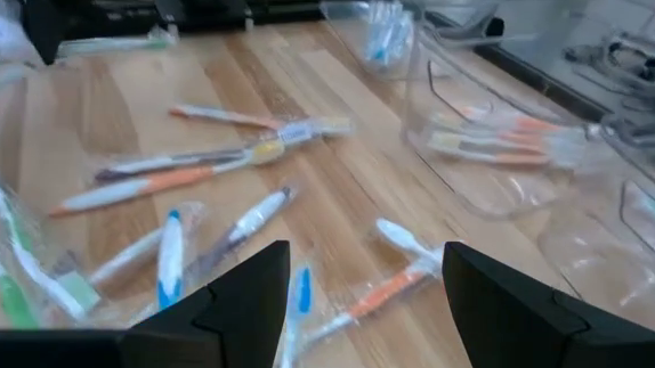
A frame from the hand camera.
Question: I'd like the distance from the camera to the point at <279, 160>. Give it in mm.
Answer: ~340 millimetres

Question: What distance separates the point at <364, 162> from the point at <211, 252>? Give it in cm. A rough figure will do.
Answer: ~16 centimetres

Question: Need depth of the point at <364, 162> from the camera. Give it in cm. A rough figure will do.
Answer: ~35 centimetres

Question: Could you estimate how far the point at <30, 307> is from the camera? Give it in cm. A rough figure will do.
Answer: ~19 centimetres

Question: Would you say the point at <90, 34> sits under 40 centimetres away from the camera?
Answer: no

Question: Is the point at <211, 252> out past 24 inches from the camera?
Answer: no

